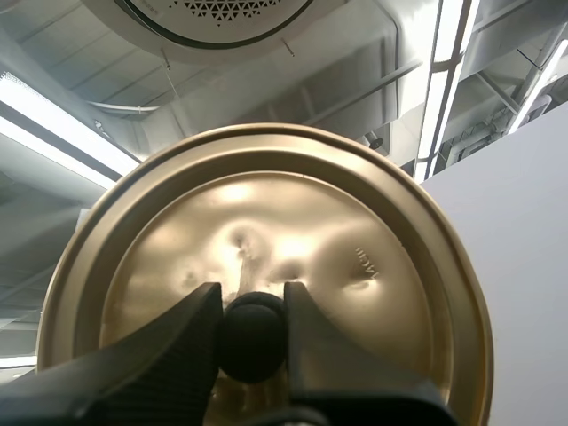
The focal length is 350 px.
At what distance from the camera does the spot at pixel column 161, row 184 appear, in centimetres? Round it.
14 cm.
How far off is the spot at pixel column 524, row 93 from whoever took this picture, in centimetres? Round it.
220 cm.
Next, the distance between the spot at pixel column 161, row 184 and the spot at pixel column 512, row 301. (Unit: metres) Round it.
0.42 m.
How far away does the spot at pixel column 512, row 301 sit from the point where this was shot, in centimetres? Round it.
40 cm.
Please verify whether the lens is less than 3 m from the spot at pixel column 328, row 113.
Yes.
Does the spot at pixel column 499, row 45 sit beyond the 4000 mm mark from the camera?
No.
